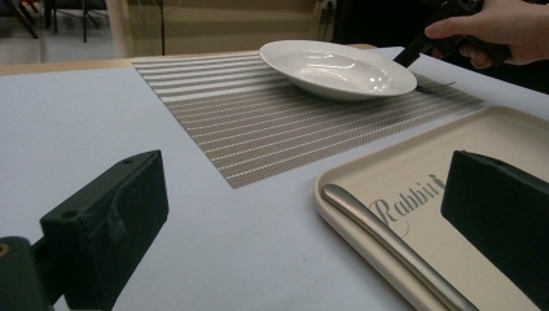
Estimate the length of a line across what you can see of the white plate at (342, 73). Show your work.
True size ≈ 19.5 cm
Opposite edges: (262, 57), (414, 87)
Size in pixels = √((414 − 262)² + (87 − 57)²) = 155 px
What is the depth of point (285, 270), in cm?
15.7
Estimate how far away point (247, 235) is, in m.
0.174
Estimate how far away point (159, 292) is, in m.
0.138
